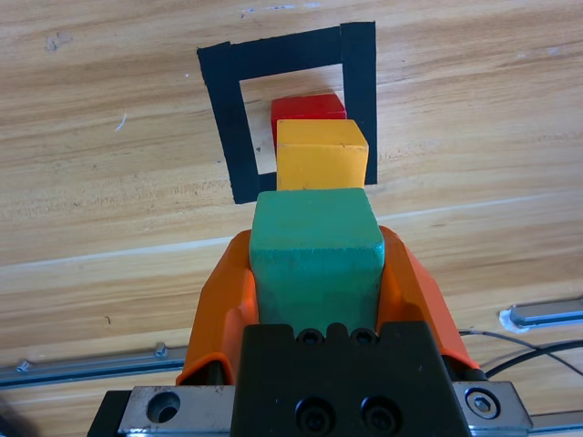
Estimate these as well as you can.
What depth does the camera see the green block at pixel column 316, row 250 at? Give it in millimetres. around 108 millimetres
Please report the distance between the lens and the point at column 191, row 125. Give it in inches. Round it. around 9 inches
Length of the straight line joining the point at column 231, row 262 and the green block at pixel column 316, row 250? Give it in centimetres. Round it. around 3 centimetres
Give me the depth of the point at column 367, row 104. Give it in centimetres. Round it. around 22 centimetres
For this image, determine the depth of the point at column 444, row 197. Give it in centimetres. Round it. around 26 centimetres
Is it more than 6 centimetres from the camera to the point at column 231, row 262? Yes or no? yes
